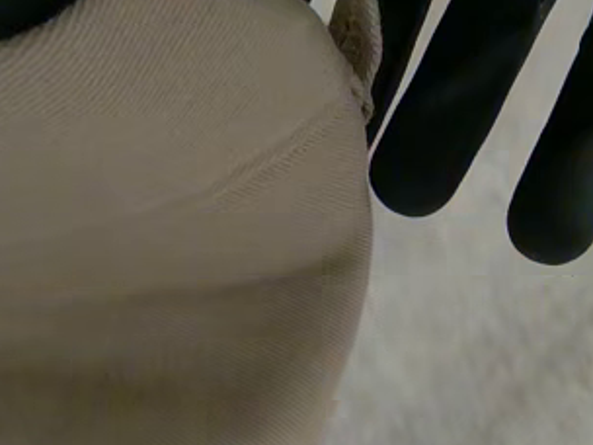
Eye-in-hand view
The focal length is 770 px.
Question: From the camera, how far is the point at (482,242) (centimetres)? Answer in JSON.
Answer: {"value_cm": 75.8}

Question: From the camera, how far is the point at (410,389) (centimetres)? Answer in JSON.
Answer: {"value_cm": 74.0}

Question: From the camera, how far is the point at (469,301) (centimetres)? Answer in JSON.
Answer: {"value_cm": 74.4}

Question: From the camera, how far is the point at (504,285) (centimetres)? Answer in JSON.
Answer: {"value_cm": 73.5}

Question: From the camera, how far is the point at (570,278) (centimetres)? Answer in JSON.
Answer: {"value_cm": 71.1}

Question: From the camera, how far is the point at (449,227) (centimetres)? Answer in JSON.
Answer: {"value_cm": 77.7}

